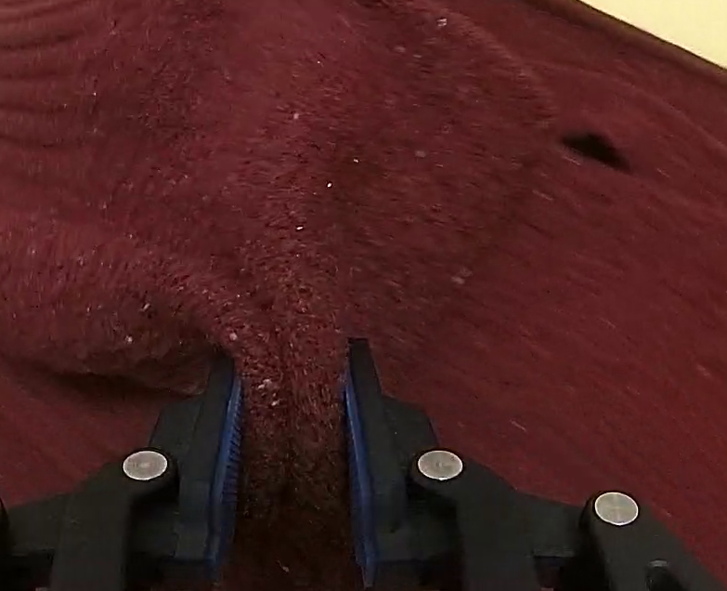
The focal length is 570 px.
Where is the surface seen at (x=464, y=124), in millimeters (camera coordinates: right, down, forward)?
(27, -44, 143)

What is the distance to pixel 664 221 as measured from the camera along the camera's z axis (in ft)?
0.481

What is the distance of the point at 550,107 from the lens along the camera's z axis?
0.496ft

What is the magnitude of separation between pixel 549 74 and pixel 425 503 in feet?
0.438

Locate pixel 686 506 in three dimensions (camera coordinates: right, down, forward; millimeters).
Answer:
(92, 63, 136)

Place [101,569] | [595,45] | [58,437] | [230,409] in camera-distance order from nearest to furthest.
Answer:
[101,569]
[230,409]
[58,437]
[595,45]

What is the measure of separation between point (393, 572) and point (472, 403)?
0.075m

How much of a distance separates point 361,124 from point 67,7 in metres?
0.115

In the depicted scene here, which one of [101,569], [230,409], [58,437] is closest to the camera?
[101,569]

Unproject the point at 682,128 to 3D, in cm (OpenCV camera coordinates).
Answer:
(10.1, -4.7, 15.2)

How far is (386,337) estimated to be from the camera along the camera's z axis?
135 millimetres

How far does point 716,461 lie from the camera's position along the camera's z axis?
13.7 centimetres

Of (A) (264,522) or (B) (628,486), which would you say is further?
(B) (628,486)

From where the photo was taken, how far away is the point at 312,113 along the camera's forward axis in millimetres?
129

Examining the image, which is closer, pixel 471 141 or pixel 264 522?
pixel 264 522

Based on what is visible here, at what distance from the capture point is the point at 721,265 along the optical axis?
5.66 inches

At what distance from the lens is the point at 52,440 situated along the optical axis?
13.5 cm

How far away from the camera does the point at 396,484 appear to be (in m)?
0.075

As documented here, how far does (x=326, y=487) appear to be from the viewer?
0.333 ft

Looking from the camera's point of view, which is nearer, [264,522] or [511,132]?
[264,522]

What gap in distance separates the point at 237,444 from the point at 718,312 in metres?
0.134
